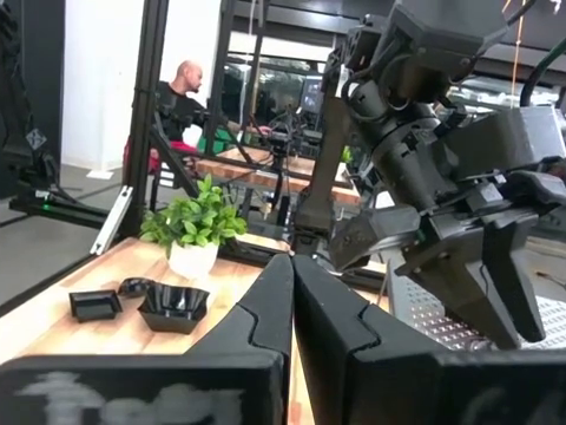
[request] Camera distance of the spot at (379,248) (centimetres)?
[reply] 22.6 centimetres.
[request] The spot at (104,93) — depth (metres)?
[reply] 3.819 metres.
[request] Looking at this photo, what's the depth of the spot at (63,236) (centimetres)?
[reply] 275.6 centimetres.
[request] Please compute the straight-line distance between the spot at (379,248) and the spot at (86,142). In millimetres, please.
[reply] 4313 millimetres.
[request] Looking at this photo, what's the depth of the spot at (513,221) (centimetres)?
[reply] 24.9 centimetres.
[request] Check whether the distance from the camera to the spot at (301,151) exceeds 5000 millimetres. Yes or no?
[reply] No.
